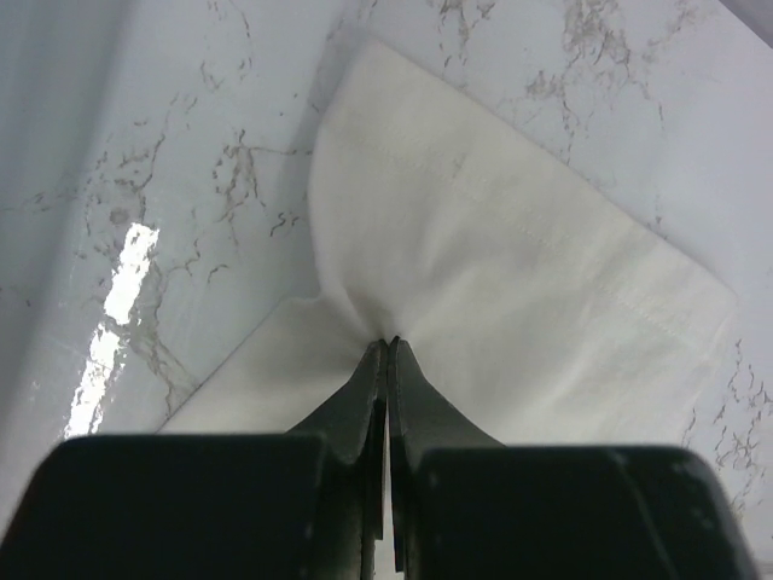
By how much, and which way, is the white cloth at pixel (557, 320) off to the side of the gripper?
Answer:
Right: 6.0 cm.
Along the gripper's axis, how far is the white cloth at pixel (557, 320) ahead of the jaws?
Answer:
1.8 cm.
